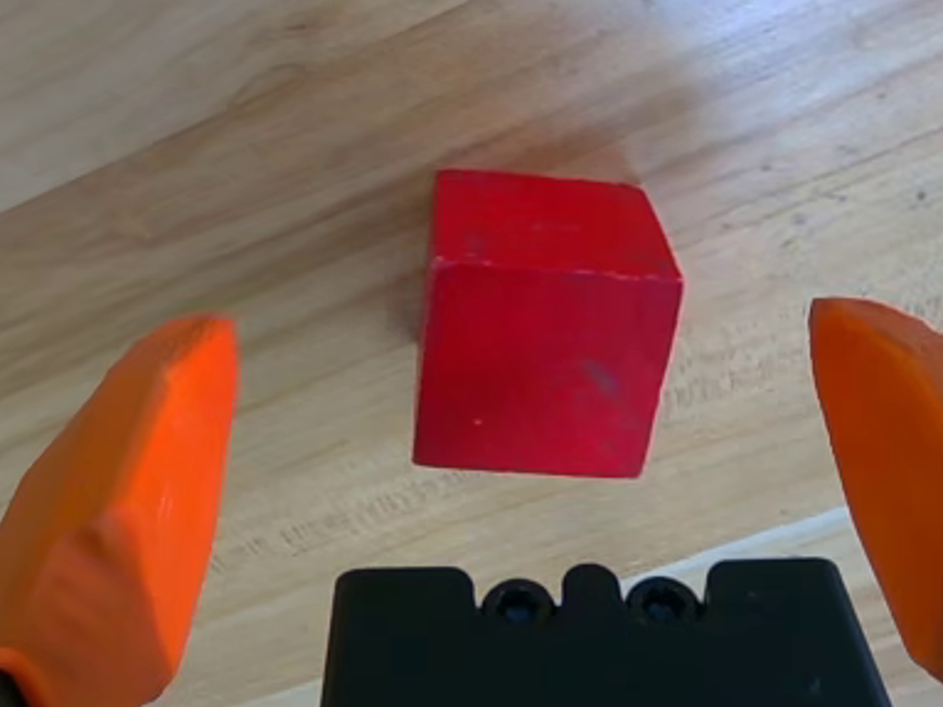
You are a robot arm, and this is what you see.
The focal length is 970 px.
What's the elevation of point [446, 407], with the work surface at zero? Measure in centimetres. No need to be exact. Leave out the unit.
4
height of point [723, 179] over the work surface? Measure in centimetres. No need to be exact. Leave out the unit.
0
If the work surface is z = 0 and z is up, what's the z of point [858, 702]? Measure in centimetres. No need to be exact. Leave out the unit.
13
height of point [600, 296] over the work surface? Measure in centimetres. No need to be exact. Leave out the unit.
4
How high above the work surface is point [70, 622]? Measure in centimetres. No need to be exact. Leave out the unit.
11
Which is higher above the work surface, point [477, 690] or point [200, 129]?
point [477, 690]
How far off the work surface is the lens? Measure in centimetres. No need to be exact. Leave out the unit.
17
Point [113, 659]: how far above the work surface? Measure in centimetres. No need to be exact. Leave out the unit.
11
